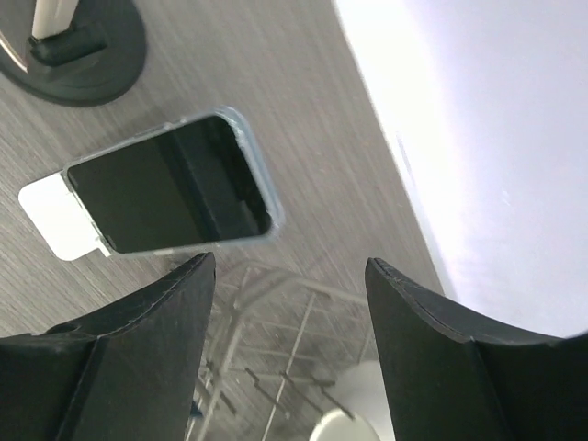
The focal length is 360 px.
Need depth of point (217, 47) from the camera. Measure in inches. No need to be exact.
13 inches

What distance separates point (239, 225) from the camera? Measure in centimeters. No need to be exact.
20 centimeters

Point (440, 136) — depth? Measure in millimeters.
470 millimeters

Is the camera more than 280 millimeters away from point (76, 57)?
nope

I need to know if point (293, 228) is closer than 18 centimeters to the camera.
nope

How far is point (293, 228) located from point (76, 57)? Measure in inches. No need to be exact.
12 inches

